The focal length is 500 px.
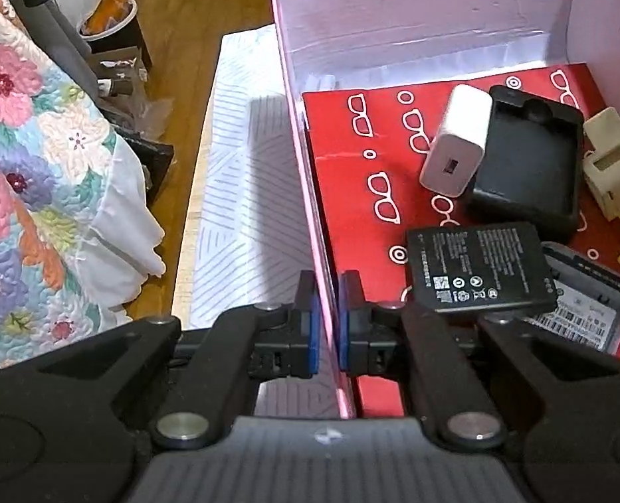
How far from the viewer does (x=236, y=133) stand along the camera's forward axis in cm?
27.6

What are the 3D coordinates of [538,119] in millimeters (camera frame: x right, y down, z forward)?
(128, -71, 249)

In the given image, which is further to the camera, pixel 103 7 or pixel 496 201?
pixel 103 7

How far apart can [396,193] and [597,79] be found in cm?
16.6

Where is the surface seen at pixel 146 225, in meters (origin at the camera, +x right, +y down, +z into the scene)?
(-0.350, -0.048, 1.023)

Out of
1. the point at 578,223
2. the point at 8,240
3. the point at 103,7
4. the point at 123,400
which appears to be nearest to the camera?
the point at 123,400

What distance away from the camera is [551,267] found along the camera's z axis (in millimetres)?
200

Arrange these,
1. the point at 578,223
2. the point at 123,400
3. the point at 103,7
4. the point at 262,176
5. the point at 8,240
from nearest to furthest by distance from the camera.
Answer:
1. the point at 123,400
2. the point at 578,223
3. the point at 262,176
4. the point at 8,240
5. the point at 103,7

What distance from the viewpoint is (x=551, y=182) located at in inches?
8.98

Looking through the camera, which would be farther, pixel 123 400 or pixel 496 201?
pixel 496 201

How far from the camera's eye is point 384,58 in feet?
0.957

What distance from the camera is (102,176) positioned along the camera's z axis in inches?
34.33

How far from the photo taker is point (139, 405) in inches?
2.82

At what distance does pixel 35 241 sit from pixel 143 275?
374mm

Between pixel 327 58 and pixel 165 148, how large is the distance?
983 mm

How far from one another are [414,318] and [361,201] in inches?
5.55

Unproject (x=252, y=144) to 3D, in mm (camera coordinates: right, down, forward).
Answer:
(-32, -59, 270)

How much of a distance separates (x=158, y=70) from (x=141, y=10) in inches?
19.51

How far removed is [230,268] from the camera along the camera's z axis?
231 millimetres

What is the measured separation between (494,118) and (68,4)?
1525 millimetres

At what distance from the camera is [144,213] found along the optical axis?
3.298 feet

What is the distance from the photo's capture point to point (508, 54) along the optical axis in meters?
0.295

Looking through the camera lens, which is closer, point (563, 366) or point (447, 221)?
point (563, 366)
